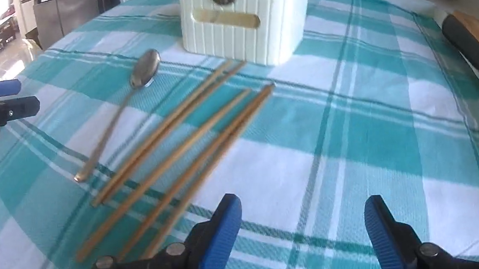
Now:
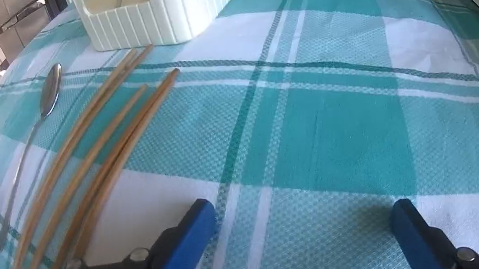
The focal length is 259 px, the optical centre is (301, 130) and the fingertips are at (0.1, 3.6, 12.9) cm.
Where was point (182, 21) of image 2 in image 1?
[275, 52]
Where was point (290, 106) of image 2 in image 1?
[352, 122]
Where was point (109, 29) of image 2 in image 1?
[209, 37]
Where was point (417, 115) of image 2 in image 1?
[424, 138]
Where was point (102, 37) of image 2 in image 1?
[198, 42]
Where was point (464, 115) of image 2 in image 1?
[451, 143]
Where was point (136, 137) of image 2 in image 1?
[249, 121]
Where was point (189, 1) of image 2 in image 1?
[283, 39]
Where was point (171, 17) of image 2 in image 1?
[269, 47]
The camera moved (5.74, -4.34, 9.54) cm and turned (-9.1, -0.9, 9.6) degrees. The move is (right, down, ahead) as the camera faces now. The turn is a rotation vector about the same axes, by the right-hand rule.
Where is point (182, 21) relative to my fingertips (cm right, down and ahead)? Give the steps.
Match in image 1: (275, 52)
Lens distortion: too large to triangulate
Depth by eye ~ 19.5 cm
Right of the camera ~ -10.4 cm
Down from the camera ~ -9.5 cm
Offset = (right, down, depth) - fingertips = (-10.4, -9.5, 19.5) - (0.1, 3.6, 12.9) = (-10.5, -13.1, 6.6) cm
Between the fingers? no
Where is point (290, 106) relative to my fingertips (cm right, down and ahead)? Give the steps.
Match in image 1: (352, 122)
Lens distortion: small
Without the rotation = (352, 122) rotated by (9.1, 0.9, -9.6) degrees = (352, 71)
Parallax in x = 352 - 290 = 62 px
Pixels from centre = 352 - 301 = 51 px
Depth = (focal length * move right - pixels from centre * move ahead) / parallax = (259 * 5.74 - 51 * 9.54) / 62 = (1486.66 - 486.54) / 62 = 1000.12 / 62 = 16.1 cm
Right of the camera = (x - centre x) * depth / focal length = (290 - 301) * 16.1 / 259 = -0.7 cm
Down from the camera = (y - centre y) * depth / focal length = (106 - 130) * 16.1 / 259 = -1.5 cm
Offset = (right, down, depth) - fingertips = (-0.7, -1.5, 16.1) - (0.1, 3.6, 12.9) = (-0.8, -5.1, 3.2) cm
Between the fingers? no
